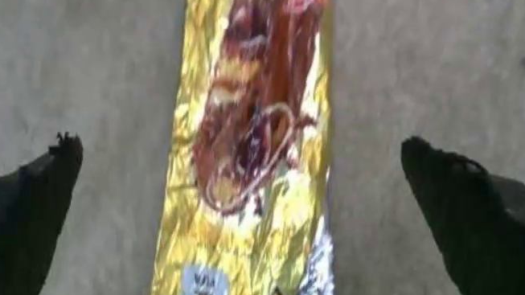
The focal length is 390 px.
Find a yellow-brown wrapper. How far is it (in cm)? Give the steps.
Pixel: (241, 222)
Edge pixels: (173, 131), (328, 150)
Size in pixels = sqrt((328 - 173)**2 + (150 - 131)**2) = 156 px
Actual size ~ 6.5 cm
Depth = focal length * actual size / size in pixels = 390 * 6.5 / 156 = 16.2 cm
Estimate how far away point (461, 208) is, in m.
0.095
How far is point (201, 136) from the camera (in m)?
0.165
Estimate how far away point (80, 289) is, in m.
0.179
